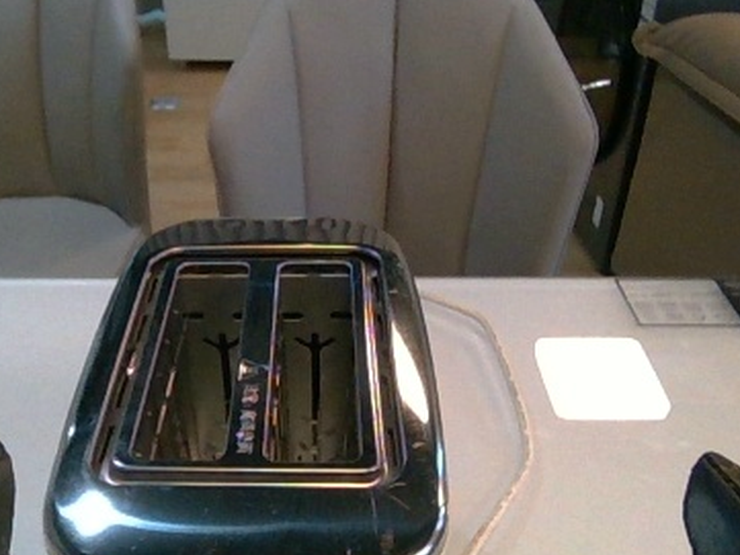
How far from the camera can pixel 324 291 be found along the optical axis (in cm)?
43.0

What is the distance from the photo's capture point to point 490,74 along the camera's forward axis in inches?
42.82

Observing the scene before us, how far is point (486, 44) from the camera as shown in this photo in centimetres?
107.6

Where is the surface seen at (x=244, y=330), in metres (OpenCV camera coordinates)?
(-0.058, 0.025, 0.375)

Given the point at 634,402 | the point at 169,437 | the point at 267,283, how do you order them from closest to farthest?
the point at 169,437
the point at 267,283
the point at 634,402

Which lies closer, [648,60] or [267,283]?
[267,283]

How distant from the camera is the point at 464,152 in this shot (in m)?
1.126

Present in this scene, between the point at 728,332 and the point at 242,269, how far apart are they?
0.481 metres

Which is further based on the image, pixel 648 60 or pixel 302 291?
pixel 648 60

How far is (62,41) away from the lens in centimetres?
130.2

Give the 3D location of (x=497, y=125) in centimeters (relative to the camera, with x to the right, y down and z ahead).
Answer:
(16.5, -19.9, 110.2)

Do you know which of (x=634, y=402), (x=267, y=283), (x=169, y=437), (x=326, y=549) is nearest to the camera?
(x=326, y=549)

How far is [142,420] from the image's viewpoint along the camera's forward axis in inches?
12.75

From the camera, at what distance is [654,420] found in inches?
24.64

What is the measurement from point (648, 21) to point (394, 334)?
166.9 centimetres

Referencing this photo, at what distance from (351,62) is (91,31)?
482 millimetres

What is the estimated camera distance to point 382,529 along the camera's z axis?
0.281 metres

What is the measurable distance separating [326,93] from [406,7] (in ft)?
0.486

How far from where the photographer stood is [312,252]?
16.87 inches

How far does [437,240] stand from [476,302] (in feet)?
1.445

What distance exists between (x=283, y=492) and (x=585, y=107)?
0.873m

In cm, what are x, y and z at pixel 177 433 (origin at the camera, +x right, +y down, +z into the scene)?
(-8.2, 6.7, 34.2)

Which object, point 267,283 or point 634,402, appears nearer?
point 267,283
